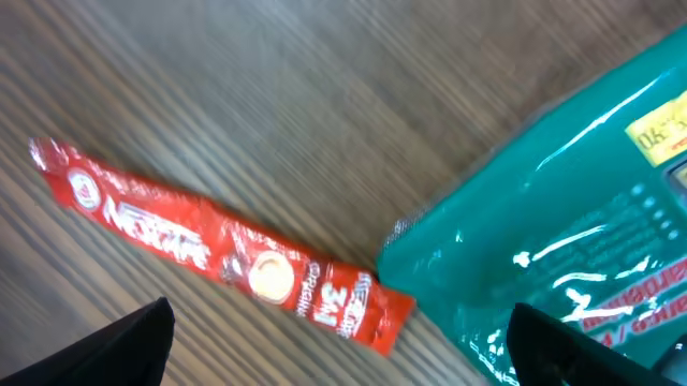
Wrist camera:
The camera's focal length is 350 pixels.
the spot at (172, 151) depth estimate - 13.7 cm.
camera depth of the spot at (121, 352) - 7.3 cm.
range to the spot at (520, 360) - 8.9 cm.
